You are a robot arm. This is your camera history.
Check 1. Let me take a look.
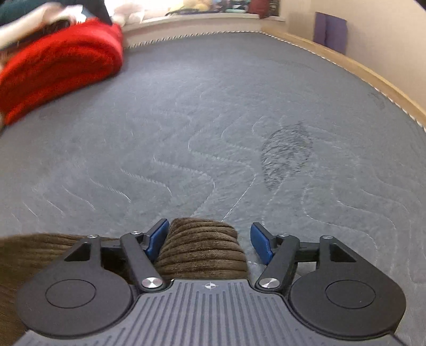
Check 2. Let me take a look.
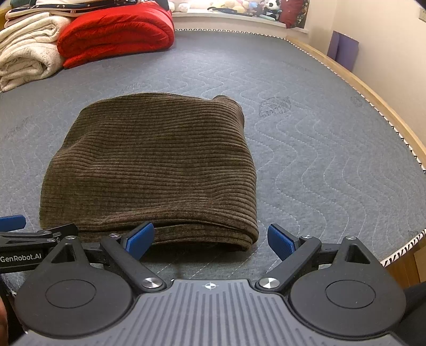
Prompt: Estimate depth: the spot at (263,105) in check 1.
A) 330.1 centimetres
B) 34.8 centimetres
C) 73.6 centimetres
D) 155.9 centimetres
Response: B

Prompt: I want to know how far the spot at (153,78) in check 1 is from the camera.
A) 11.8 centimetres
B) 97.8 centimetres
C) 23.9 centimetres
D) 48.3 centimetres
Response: D

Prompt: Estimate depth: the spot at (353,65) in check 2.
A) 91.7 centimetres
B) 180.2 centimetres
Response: A

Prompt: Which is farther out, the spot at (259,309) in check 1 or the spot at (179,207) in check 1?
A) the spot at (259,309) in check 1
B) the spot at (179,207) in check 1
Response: B

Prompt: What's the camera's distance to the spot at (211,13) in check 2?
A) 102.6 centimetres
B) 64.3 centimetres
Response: A

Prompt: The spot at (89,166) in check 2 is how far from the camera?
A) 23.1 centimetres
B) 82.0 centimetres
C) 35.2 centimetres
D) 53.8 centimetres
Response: A

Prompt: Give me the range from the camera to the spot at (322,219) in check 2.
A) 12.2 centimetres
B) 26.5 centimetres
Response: B

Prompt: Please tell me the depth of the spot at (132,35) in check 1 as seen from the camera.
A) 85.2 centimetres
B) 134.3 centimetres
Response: A

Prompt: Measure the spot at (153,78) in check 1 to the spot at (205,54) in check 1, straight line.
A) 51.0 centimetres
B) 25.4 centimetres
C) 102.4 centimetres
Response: B

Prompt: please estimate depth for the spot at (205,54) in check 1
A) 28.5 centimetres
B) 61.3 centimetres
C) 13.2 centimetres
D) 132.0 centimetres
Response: B

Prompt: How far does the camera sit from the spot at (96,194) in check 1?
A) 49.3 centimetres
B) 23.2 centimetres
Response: B

